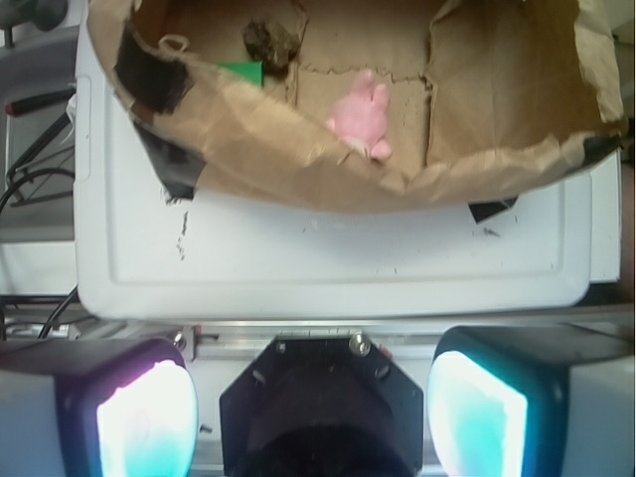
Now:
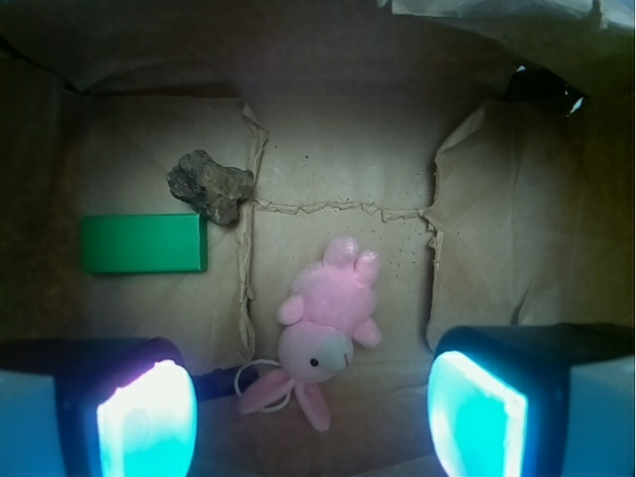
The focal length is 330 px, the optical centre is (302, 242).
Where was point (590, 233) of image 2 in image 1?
[545, 76]
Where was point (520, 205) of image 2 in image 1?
[496, 70]
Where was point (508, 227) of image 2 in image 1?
[488, 86]
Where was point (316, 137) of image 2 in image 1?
[344, 20]
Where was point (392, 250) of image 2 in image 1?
[399, 103]
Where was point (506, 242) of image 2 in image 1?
[487, 98]
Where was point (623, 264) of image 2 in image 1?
[567, 86]
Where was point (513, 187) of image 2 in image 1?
[490, 57]
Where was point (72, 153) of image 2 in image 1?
[170, 23]
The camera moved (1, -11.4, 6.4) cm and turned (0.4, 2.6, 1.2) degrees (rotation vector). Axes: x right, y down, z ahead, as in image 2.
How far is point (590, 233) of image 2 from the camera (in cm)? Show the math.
In image 1: (545, 76)
Lens distortion: too large to triangulate
Estimated depth ≈ 15.8 cm
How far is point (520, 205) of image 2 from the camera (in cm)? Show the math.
In image 1: (496, 70)
Lens distortion: too large to triangulate
Estimated depth ≈ 18.7 cm
